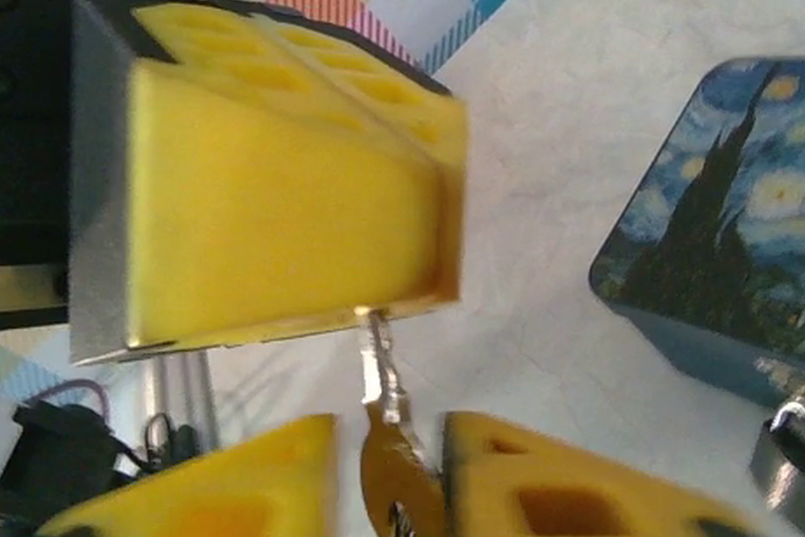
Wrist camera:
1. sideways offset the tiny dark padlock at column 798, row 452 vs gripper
14.4 centimeters to the right to line up with the tiny dark padlock at column 798, row 452.
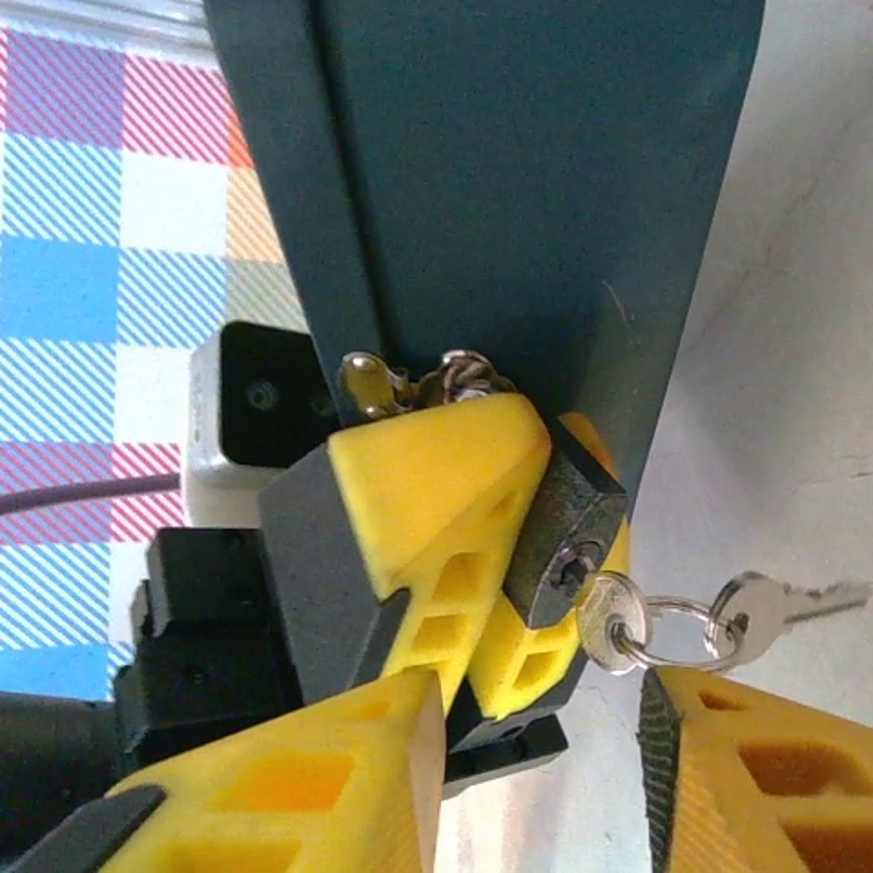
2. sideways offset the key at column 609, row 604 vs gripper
1.4 centimeters to the right to line up with the key at column 609, row 604.
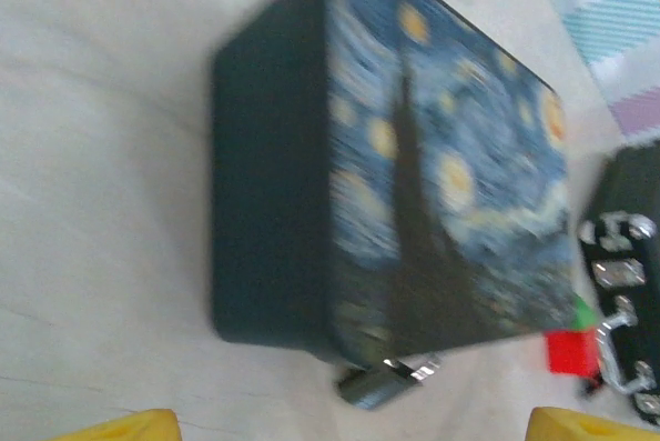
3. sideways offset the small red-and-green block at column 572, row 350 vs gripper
18.7 centimeters to the right to line up with the small red-and-green block at column 572, row 350.
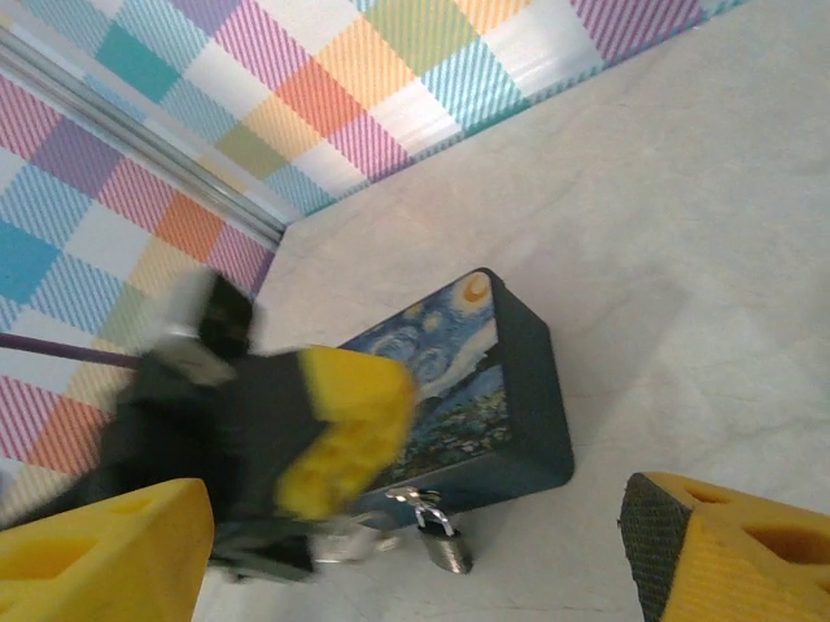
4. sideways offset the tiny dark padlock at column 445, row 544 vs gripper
2.0 centimeters to the right to line up with the tiny dark padlock at column 445, row 544.
